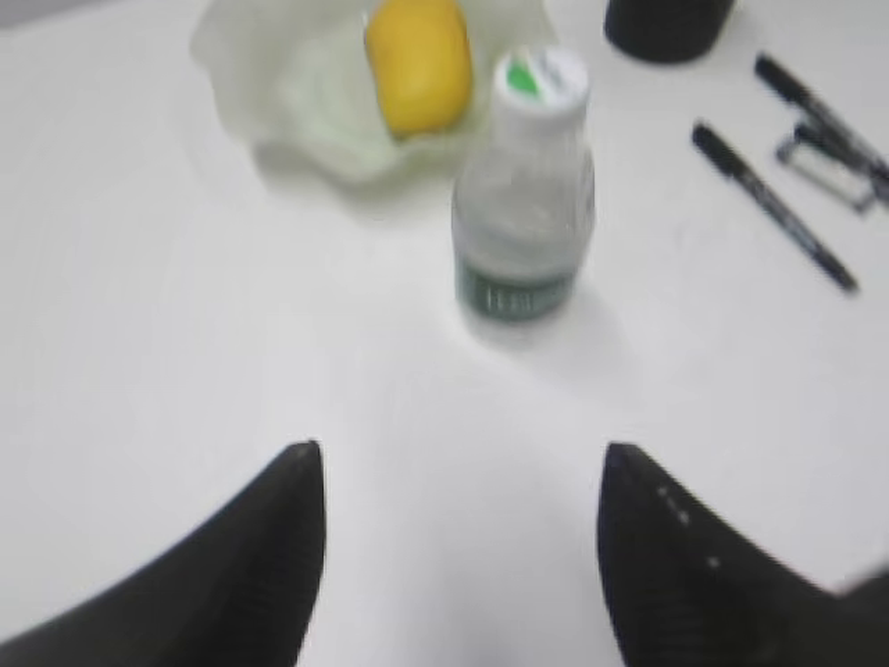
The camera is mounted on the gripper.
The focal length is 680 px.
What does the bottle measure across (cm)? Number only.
5.3
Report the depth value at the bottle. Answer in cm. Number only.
24.8
